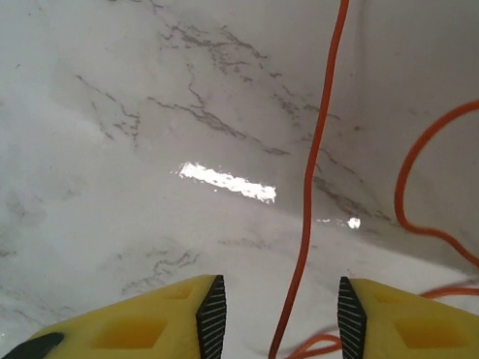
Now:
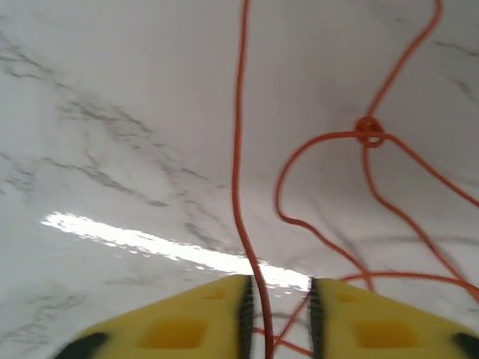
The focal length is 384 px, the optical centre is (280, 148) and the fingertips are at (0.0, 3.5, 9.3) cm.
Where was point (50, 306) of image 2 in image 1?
[167, 261]
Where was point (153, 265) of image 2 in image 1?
[272, 227]
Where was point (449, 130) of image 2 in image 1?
out of view
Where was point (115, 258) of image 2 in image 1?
[230, 216]
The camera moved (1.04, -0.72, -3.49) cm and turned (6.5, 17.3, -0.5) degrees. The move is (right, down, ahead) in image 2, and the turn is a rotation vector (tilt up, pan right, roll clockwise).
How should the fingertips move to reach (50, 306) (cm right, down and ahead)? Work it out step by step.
In image 1: (167, 261)
Lens distortion: small
Corrected for the turn = (167, 261) rotated by (-6.5, -17.3, 0.5) degrees = (13, 331)
Disparity in x = 13 - 50 = -37 px
Pixels from centre = 13 - 280 = -267 px
Depth = (focal length · move right - pixels from centre · move ahead) / disparity = (384 · 1.04 - (-267) · (-3.49)) / (-37) = (399.36 - 931.83) / (-37) = -532.47 / (-37) = 14.4 cm
Right of the camera = (x - centre x) · depth / focal length = (50 - 280) · 14.4 / 384 = -8.6 cm
Down from the camera = (y - centre y) · depth / focal length = (306 - 148) · 14.4 / 384 = 5.9 cm
From the fingertips = (right, down, depth) - fingertips = (-8.6, 5.9, 14.4) - (0.0, 3.5, 9.3) = (-8.6, 2.4, 5.1) cm
Would closing now pinch that exact spot? no
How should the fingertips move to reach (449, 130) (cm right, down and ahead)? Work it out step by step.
In image 1: out of view, so can't triangulate
Estimated depth ≈ 13.0 cm
Right of the camera = (x - centre x) · depth / focal length = (449 - 280) · 13.0 / 384 = 5.7 cm
Down from the camera = (y - centre y) · depth / focal length = (130 - 148) · 13.0 / 384 = -0.6 cm
From the fingertips = (right, down, depth) - fingertips = (5.7, -0.6, 13.0) - (0.0, 3.5, 9.3) = (5.7, -4.1, 3.7) cm
Would closing now pinch that exact spot? no
